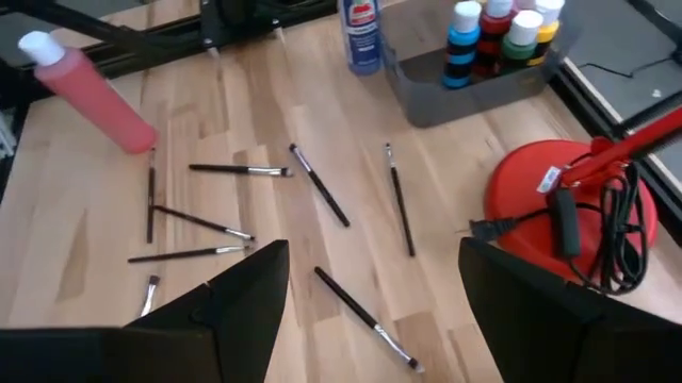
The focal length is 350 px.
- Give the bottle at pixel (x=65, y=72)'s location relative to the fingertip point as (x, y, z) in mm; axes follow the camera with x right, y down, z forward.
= (-301, -141, 241)
